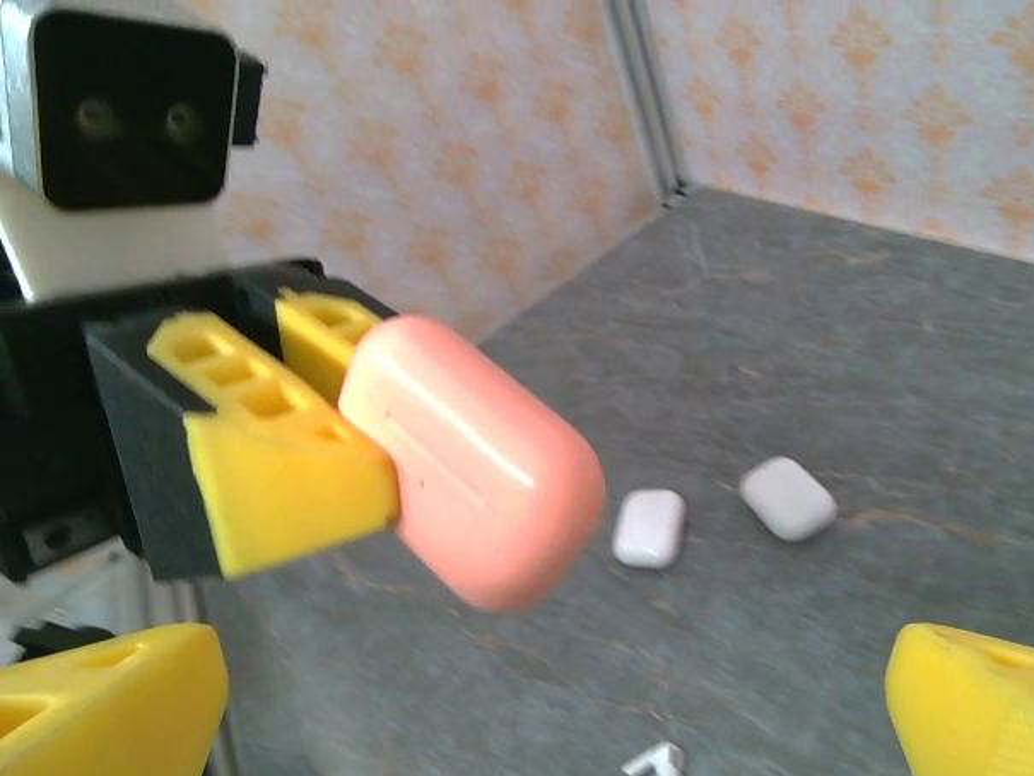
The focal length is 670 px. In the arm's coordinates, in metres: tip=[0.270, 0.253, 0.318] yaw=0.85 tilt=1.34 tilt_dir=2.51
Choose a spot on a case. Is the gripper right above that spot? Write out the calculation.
Case: pixel (481, 464)
Going straight down, the gripper lands: below the picture
Gap right in the picture ≈ -0.011 m
Gap up in the picture ≈ 0.035 m
Picture right, in the arm's axes = (cos(yaw), sin(yaw)) = (cos(0.85), sin(0.85)) = (0.660, 0.751)
Picture up, in the arm's axes = (-sin(yaw), cos(yaw)) = (-0.751, 0.660)
Move = gap right × picture right + gap up × picture up = -0.011 × (0.660, 0.751) + 0.035 × (-0.751, 0.660) = (-0.034, 0.015) m
New position = tip + move = (0.270, 0.253) + (-0.034, 0.015) = (0.236, 0.268) m
Distance to move = √((-0.034)² + 0.015²) = 0.037 m
Lined up (within 0.02 m)? 0.037 ≥ 0.02, so no
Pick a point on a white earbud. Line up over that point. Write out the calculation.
White earbud: pixel (658, 763)
Going straight down, the gripper lands: below the picture
Gap right in the picture ≈ -0.047 m
Gap up in the picture ≈ 0.101 m
Picture right, in the arm's axes = (cos(yaw), sin(yaw)) = (cos(0.85), sin(0.85)) = (0.660, 0.751)
Picture up, in the arm's axes = (-sin(yaw), cos(yaw)) = (-0.751, 0.660)
Move = gap right × picture right + gap up × picture up = -0.047 × (0.660, 0.751) + 0.101 × (-0.751, 0.660) = (-0.107, 0.031) m
New position = tip + move = (0.270, 0.253) + (-0.107, 0.031) = (0.163, 0.284) m
Distance to move = √((-0.107)² + 0.031²) = 0.111 m
Lined up already (within 0.02 m)? 0.111 ≥ 0.02, so no
